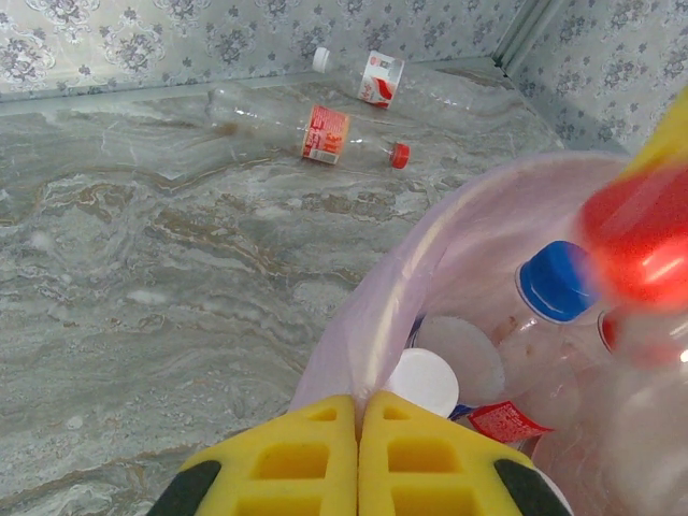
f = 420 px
> If this photo were printed on thin paper and viewed from the printed side, on which side would the blue-capped bottle at (557, 282) be: right or left?
right
> In 'the blue-capped bottle at (557, 282) is ___ the camera than the red-capped bottle at (323, 131)', which phrase, closer to or farther from, would make the sentence wrong?
farther from
> Looking from the camera, where would a wedge on the white-capped bottle at (376, 77) stop it from drifting sideways into the blue-capped bottle at (557, 282), right or left?
right
> Pulled directly away from the camera, would the blue-capped bottle at (557, 282) lead the way ahead of the white-capped bottle at (376, 77)?
no
